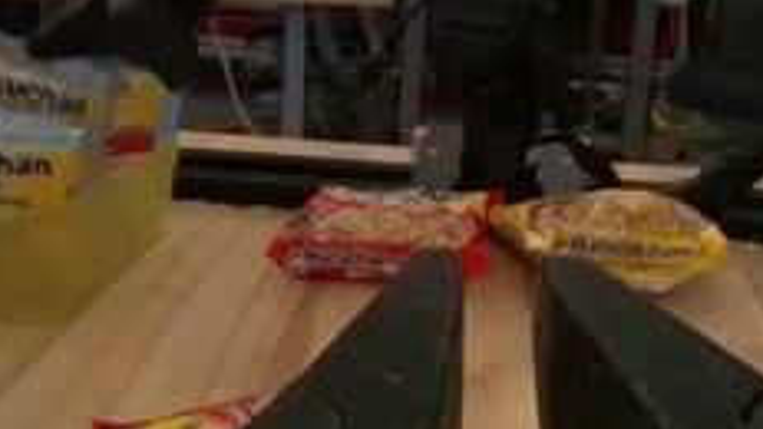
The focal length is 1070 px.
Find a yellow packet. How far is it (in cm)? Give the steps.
Location: (642, 232)
Edge pixels: (523, 203), (722, 263)
Apparent size = √((722 − 523)² + (263 − 203)²) = 208 px
Real size ≈ 12.6 cm
Depth = focal length × real size ÷ apparent size = 1070 × 12.6 ÷ 208 = 64.8 cm
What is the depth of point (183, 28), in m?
0.555
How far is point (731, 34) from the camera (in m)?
3.452
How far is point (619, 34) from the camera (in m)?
3.298
